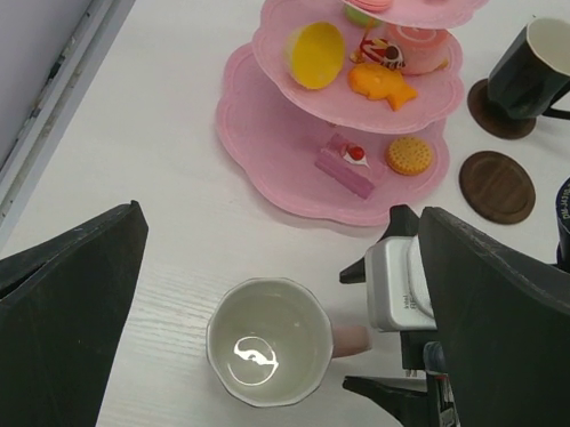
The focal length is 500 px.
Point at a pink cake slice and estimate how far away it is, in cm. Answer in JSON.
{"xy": [344, 161], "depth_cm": 48.9}
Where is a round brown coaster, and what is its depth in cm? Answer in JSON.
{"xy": [496, 182], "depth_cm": 55.2}
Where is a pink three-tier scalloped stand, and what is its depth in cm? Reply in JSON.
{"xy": [273, 136], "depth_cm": 52.4}
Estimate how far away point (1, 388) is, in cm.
7.6
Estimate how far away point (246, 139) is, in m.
0.513
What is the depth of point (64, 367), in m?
0.097
